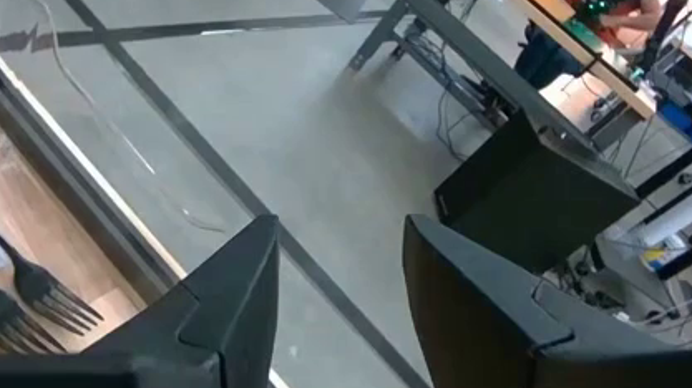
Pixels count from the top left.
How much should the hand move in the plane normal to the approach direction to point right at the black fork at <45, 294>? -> Left by 16.4 cm, down by 13.9 cm
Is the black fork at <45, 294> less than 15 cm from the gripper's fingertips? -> No
